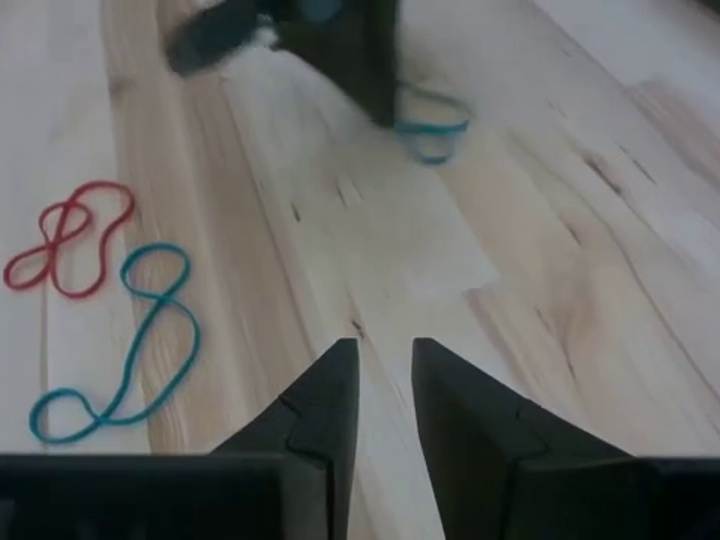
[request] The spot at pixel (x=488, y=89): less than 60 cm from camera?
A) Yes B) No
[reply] A
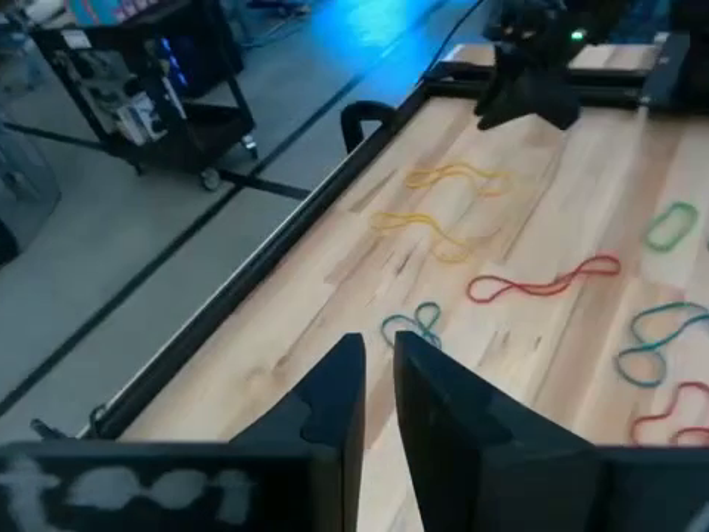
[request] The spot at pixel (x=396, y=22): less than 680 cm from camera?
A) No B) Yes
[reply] B
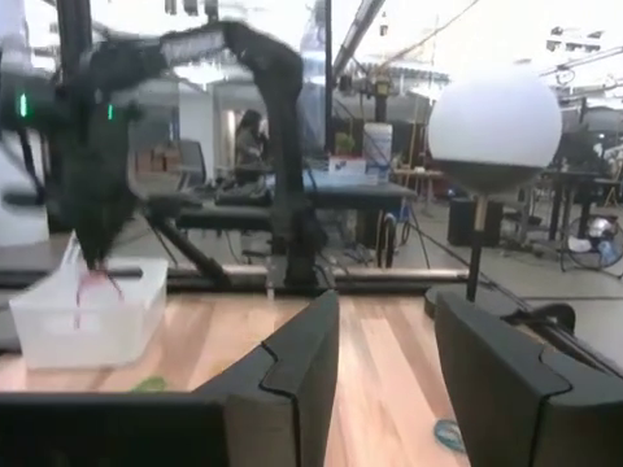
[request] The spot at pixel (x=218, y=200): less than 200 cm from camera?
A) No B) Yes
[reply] B
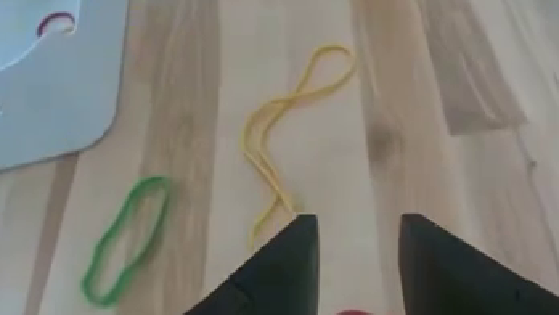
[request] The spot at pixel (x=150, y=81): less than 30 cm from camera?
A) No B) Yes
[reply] A
